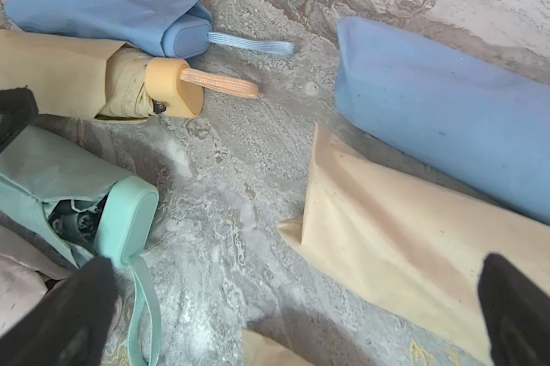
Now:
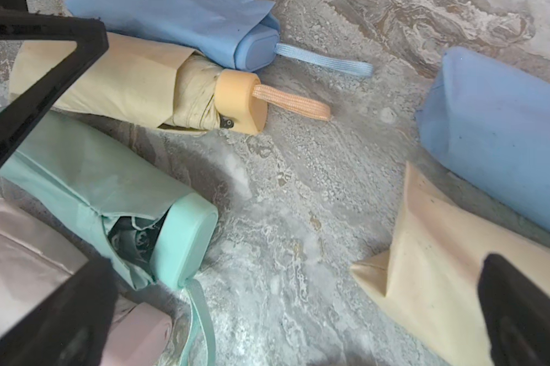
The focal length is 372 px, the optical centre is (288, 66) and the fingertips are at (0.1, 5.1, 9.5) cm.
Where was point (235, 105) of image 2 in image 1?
[165, 89]
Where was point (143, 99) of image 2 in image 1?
[77, 92]
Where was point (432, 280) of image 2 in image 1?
[340, 225]
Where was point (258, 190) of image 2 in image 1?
[198, 169]
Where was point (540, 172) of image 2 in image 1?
[426, 118]
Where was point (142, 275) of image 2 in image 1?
[83, 253]
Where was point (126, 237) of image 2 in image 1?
[68, 221]
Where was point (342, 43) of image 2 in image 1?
[269, 27]
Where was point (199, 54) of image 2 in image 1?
[131, 46]
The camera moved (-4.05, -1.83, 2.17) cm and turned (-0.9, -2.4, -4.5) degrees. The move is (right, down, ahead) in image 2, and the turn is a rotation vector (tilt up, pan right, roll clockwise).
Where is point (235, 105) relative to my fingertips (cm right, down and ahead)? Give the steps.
Match in image 1: (165, 89)
Lens distortion: small
Without the rotation = (165, 89) rotated by (0.9, 2.4, 4.5) degrees = (181, 74)
Shift in x = 181 − 235 = -54 px
Pixels from centre = 181 − 288 = -107 px
Depth = (focal length × move right − pixels from centre × move ahead) / shift = (372 × (-4.05) − (-107) × 2.17) / (-54) = (-1506.6 − (-232.19)) / (-54) = -1274.41 / (-54) = 23.6 cm
Right of the camera ≈ -3.4 cm
Down from the camera ≈ 2.3 cm
Offset = (right, down, depth) − fingertips = (-3.4, 2.3, 23.6) − (0.1, 5.1, 9.5) = (-3.5, -2.8, 14.1) cm
Between the fingers? no
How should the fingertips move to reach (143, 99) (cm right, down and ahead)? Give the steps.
Match in image 1: (77, 92)
Lens distortion: small
Without the rotation = (77, 92) rotated by (0.9, 2.4, 4.5) degrees = (96, 70)
Shift in x = 96 − 143 = -47 px
Pixels from centre = 96 − 288 = -192 px
Depth = (focal length × move right − pixels from centre × move ahead) / shift = (372 × (-4.05) − (-192) × 2.17) / (-47) = (-1506.6 − (-416.64)) / (-47) = -1089.96 / (-47) = 23.2 cm
Right of the camera ≈ -9.1 cm
Down from the camera ≈ 1.9 cm
Offset = (right, down, depth) − fingertips = (-9.1, 1.9, 23.2) − (0.1, 5.1, 9.5) = (-9.2, -3.2, 13.7) cm
Between the fingers? no
